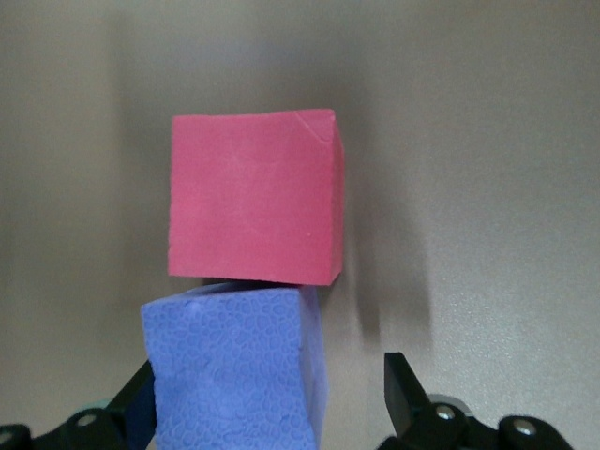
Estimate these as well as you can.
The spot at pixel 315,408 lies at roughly 14 cm from the camera.
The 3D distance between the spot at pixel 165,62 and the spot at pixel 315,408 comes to 19 cm.
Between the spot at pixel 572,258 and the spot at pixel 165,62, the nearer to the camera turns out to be the spot at pixel 572,258.
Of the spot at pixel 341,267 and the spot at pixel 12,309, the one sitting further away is the spot at pixel 12,309.
